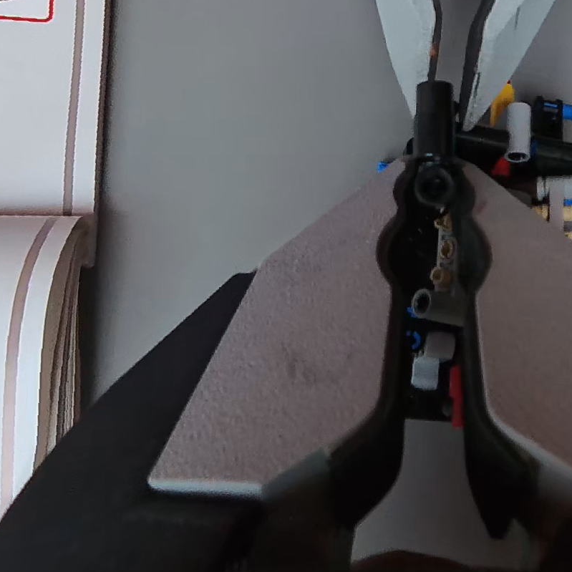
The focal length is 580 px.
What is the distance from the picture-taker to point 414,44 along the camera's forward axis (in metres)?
0.134

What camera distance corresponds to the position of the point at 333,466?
71 mm

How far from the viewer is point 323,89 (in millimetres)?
192

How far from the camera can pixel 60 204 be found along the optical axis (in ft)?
0.602
